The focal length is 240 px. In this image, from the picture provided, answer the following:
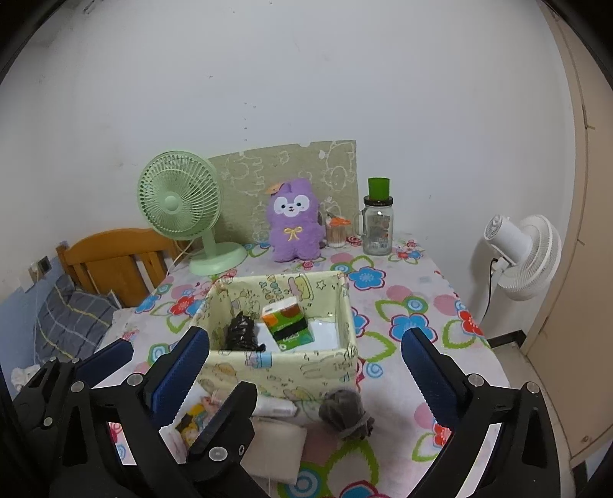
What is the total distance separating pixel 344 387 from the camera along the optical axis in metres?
0.22

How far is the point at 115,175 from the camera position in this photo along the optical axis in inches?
24.72

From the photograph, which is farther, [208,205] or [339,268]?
[339,268]

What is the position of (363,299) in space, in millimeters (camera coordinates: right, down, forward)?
(111, 70, 435)

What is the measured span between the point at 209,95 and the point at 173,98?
0.13 metres

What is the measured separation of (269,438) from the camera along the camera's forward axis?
0.682 feet

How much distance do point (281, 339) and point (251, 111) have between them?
592 millimetres

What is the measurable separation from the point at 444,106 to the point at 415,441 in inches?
31.07

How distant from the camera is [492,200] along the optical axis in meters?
0.61

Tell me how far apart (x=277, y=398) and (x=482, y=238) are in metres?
0.84

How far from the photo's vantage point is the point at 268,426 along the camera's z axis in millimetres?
224

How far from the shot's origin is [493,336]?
0.93 m

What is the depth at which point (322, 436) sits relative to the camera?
0.21 metres

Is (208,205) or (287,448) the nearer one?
(287,448)

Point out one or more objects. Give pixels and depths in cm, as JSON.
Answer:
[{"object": "grey knotted cloth", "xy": [345, 413], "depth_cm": 19.8}, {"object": "fabric basket", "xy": [283, 368], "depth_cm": 22.0}, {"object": "green-and-orange tissue pack", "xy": [288, 323], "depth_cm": 31.6}, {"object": "white roll", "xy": [274, 406], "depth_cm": 23.1}, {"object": "desk", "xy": [402, 302], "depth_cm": 40.8}]

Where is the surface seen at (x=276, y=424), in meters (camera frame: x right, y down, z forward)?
(-0.033, 0.189, 0.226)

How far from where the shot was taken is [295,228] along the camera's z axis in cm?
57.6

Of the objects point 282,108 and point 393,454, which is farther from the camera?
point 282,108
